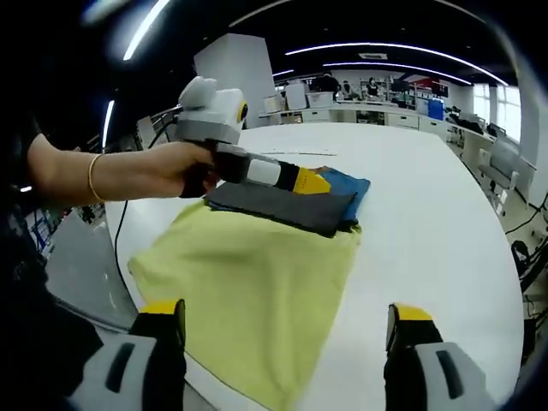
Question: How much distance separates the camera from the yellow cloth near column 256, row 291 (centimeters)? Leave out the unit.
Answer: 19

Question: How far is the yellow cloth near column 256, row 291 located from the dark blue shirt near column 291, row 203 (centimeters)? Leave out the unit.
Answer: 17

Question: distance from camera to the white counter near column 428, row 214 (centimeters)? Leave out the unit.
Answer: 23

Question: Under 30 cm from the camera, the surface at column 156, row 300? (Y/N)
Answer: Y

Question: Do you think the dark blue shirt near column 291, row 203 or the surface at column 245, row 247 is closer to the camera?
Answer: surface at column 245, row 247

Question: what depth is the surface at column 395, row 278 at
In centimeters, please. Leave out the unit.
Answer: 17

